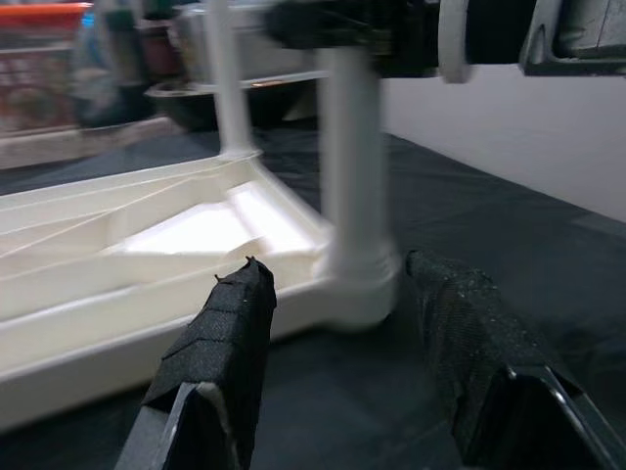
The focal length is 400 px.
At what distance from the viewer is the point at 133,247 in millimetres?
326

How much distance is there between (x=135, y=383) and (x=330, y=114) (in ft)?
0.537

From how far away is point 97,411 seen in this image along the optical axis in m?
0.189

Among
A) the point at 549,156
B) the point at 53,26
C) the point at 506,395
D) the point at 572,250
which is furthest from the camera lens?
the point at 53,26

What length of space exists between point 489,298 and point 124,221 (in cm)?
33.4

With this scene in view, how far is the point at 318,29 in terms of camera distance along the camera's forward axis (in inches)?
6.62

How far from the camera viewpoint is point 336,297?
226 millimetres

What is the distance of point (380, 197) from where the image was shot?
211 millimetres

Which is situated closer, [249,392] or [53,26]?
[249,392]

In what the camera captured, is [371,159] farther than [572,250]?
No

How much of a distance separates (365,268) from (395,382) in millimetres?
61

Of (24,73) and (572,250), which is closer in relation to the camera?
(572,250)

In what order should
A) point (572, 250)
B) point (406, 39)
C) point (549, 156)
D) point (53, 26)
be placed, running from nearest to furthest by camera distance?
1. point (406, 39)
2. point (572, 250)
3. point (549, 156)
4. point (53, 26)

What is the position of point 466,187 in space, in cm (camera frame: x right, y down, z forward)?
(16.0, -5.0, 41.8)

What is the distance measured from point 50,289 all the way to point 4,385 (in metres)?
0.086

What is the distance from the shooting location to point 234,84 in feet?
1.470

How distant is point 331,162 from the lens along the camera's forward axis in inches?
8.08

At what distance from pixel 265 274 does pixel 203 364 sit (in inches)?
1.37

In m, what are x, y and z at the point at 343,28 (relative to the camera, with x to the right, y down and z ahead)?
(0.012, -0.086, 0.164)

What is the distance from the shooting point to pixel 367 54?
0.562 ft

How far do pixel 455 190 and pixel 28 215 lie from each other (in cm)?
41.4

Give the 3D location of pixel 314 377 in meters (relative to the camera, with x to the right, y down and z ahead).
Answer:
(0.000, 0.073, 0.200)

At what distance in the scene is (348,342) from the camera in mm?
222
